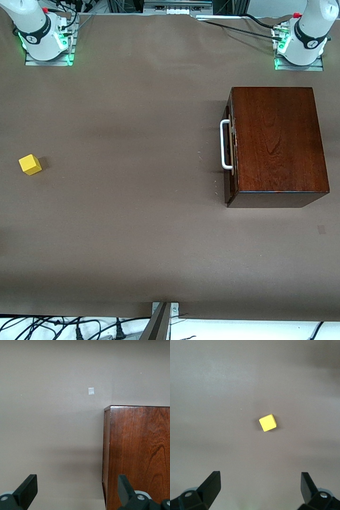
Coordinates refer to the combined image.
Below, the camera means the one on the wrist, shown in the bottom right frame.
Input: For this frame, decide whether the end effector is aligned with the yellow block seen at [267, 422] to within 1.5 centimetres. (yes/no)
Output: No
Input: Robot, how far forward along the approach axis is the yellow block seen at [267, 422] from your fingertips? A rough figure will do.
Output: 0.34 metres
